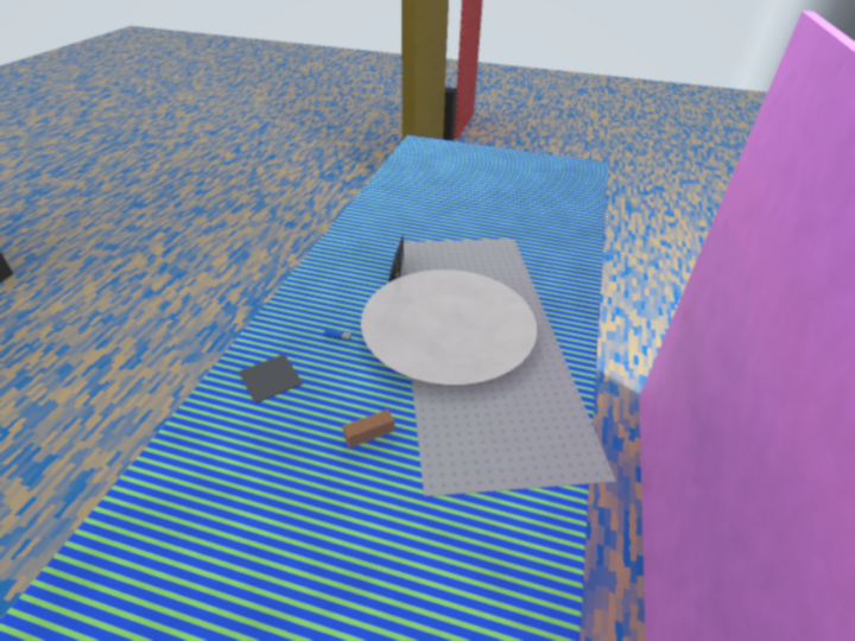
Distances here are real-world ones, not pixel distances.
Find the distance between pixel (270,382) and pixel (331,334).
about 11.8 cm

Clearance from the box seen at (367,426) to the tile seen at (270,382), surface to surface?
about 10.9 cm

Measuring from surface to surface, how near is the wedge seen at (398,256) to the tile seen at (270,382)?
about 22.8 cm

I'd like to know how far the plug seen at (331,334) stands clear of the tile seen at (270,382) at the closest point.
about 6.5 cm

